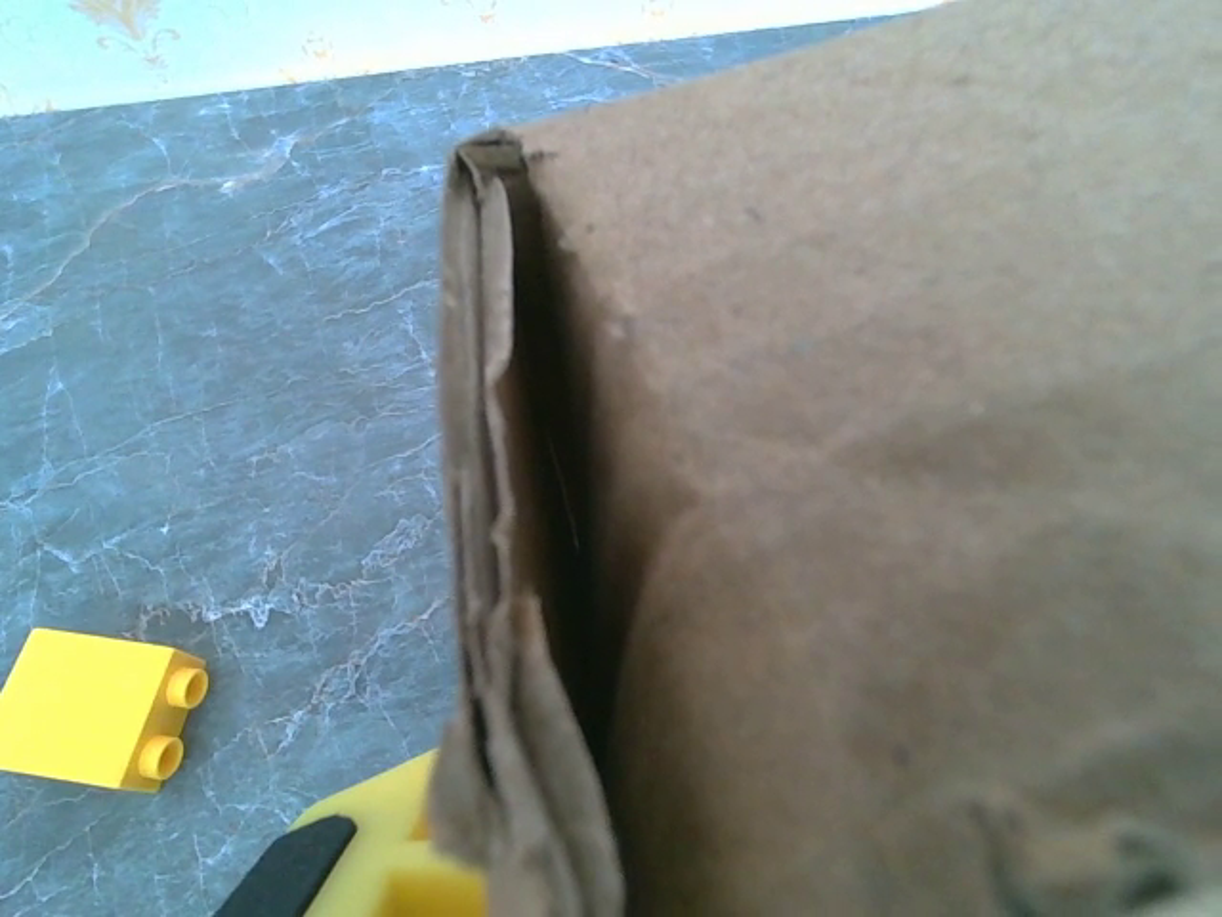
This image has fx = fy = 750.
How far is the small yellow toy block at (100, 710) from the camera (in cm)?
16.3
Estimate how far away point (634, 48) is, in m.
0.295
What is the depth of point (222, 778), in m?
0.178
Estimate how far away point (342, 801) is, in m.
0.067
